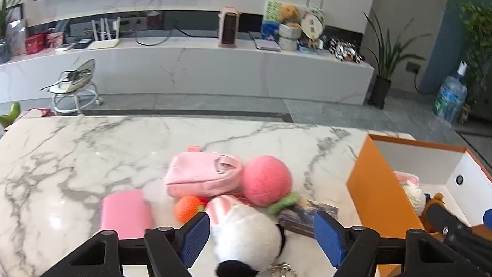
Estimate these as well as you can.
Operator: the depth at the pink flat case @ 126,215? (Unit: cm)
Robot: It's roughly 33.6 cm from the lens.
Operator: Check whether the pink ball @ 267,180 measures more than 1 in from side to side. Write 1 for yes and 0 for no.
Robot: 1
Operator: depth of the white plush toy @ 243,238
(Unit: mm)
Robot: Depth: 292 mm.
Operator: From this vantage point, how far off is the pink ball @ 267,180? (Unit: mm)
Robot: It's 378 mm away.
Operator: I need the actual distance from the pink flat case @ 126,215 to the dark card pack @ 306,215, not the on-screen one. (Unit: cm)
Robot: About 26.8 cm apart.
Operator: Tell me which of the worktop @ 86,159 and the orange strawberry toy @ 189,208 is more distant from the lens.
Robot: The worktop lies farther out.
